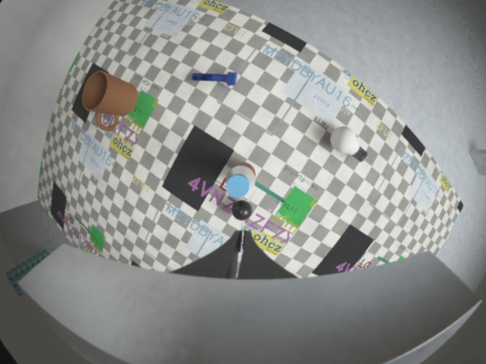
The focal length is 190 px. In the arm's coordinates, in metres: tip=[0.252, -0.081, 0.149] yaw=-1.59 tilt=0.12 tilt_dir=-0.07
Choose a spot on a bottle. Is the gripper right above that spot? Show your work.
Bottle: at (240, 181)
Spot straight below the gripper: (250, 185)
Gap right in the picture ≈ -0.013 m
Gap up in the picture ≈ 0.010 m
Picture right, in the arm's axes = (cos(yaw), sin(yaw)) = (cos(-1.59), sin(-1.59)) = (-0.019, -1.000)
Picture up, in the arm's axes = (-sin(yaw), cos(yaw)) = (1.000, -0.019)
Move = gap right * picture right + gap up * picture up = -0.013 * (-0.019, -1.000) + 0.010 * (1.000, -0.019) = (0.010, 0.013) m
New position = tip + move = (0.252, -0.081) + (0.010, 0.013) = (0.262, -0.068) m
Distance to move = sqrt(0.010^2 + 0.013^2) = 0.016 m
Lined up (within 0.02 m)? 0.016 < 0.02, so yes
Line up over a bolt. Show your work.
Bolt: at (217, 78)
Spot straight below the gripper: (250, 185)
Gap right in the picture ≈ -0.065 m
Gap up in the picture ≈ 0.187 m
Picture right, in the arm's axes = (cos(yaw), sin(yaw)) = (cos(-1.59), sin(-1.59)) = (-0.019, -1.000)
Picture up, in the arm's axes = (-sin(yaw), cos(yaw)) = (1.000, -0.019)
Move = gap right * picture right + gap up * picture up = -0.065 * (-0.019, -1.000) + 0.187 * (1.000, -0.019) = (0.188, 0.061) m
New position = tip + move = (0.252, -0.081) + (0.188, 0.061) = (0.440, -0.020) m
Distance to move = sqrt(0.188^2 + 0.061^2) = 0.198 m
Lined up before moving (within 0.02 m)? 0.198 >= 0.02, so no
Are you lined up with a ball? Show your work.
Ball: at (241, 209)
Spot straight below the gripper: (250, 185)
Gap right in the picture ≈ -0.020 m
Gap up in the picture ≈ -0.058 m
Picture right, in the arm's axes = (cos(yaw), sin(yaw)) = (cos(-1.59), sin(-1.59)) = (-0.019, -1.000)
Picture up, in the arm's axes = (-sin(yaw), cos(yaw)) = (1.000, -0.019)
Move = gap right * picture right + gap up * picture up = -0.020 * (-0.019, -1.000) + (-0.058) * (1.000, -0.019) = (-0.058, 0.021) m
New position = tip + move = (0.252, -0.081) + (-0.058, 0.021) = (0.194, -0.060) m
Distance to move = sqrt((-0.058)^2 + 0.021^2) = 0.062 m
Lined up (within 0.02 m)? 0.062 >= 0.02, so no
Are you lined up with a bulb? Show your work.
Bulb: at (347, 143)
Spot straight below the gripper: (250, 185)
Gap right in the picture ≈ 0.170 m
Gap up in the picture ≈ 0.060 m
Picture right, in the arm's axes = (cos(yaw), sin(yaw)) = (cos(-1.59), sin(-1.59)) = (-0.019, -1.000)
Picture up, in the arm's axes = (-sin(yaw), cos(yaw)) = (1.000, -0.019)
Move = gap right * picture right + gap up * picture up = 0.170 * (-0.019, -1.000) + 0.060 * (1.000, -0.019) = (0.057, -0.171) m
New position = tip + move = (0.252, -0.081) + (0.057, -0.171) = (0.309, -0.252) m
Distance to move = sqrt(0.057^2 + (-0.171)^2) = 0.180 m
Lined up (within 0.02 m)? 0.180 >= 0.02, so no
